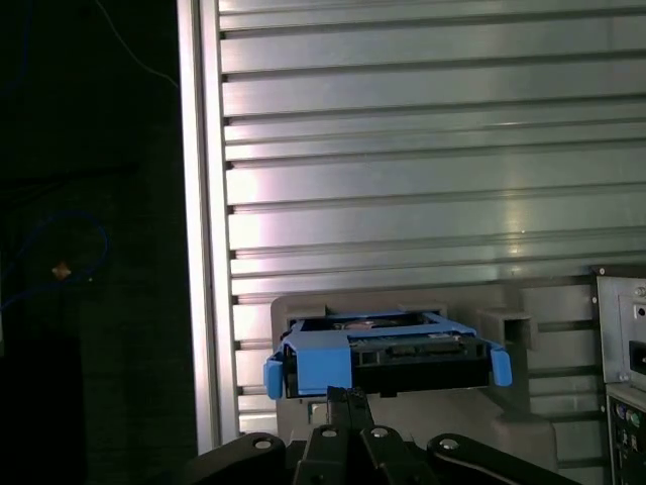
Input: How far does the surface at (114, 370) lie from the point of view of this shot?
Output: 1.153 metres
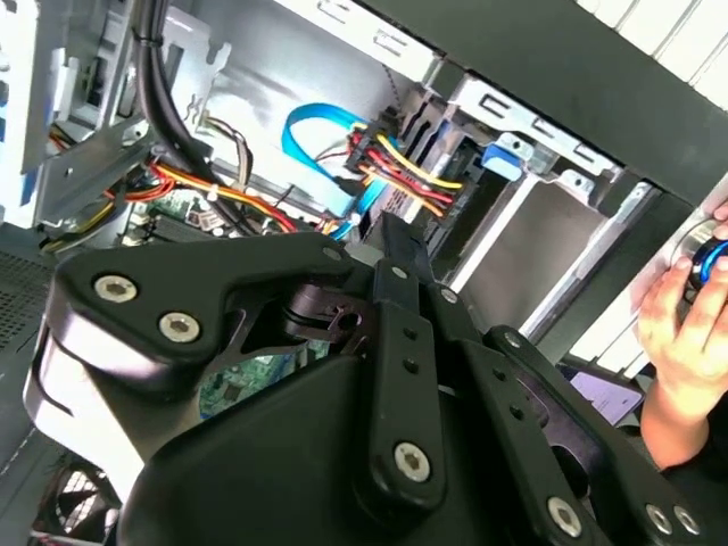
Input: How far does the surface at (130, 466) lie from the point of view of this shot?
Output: 0.064 metres
